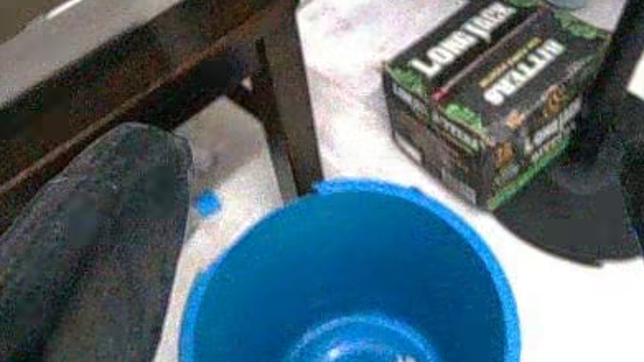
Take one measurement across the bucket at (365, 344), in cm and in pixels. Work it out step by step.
Physical span ≈ 26.3 cm
Edge pixels: (180, 344), (518, 344)
Span in pixels = 518 - 180 = 338 px
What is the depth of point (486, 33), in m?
0.839
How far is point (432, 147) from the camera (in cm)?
82.8
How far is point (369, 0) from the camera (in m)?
1.092
